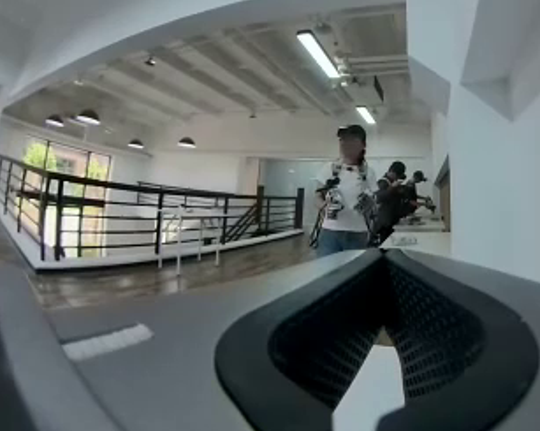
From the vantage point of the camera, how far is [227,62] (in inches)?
146.42

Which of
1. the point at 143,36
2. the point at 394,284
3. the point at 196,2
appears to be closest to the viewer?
the point at 394,284

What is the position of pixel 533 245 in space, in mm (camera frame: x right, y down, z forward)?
(581, 125, 438)

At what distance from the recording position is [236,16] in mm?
1311

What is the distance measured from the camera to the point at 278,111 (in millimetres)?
5164

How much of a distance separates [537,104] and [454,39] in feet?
1.390

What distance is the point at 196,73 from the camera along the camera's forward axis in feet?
13.539

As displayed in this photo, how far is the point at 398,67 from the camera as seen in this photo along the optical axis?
2.571m

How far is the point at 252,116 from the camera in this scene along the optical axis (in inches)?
212.44

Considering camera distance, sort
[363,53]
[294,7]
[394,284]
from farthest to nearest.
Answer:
[363,53]
[294,7]
[394,284]

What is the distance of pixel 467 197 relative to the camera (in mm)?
671

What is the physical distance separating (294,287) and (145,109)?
6733mm

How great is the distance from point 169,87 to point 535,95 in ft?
18.093

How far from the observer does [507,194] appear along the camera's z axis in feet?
1.872

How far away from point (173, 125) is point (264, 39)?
3872 mm

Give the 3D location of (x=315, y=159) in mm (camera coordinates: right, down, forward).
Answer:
(810, -1018, 4896)

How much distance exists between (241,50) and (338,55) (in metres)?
1.393

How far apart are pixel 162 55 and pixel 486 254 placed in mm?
4444

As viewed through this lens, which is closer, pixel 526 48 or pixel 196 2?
pixel 526 48

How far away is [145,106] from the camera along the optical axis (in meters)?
5.668

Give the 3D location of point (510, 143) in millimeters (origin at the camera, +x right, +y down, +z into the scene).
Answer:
(667, -162, 526)

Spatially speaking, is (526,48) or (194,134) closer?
(526,48)

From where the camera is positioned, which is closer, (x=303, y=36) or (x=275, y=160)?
(x=303, y=36)
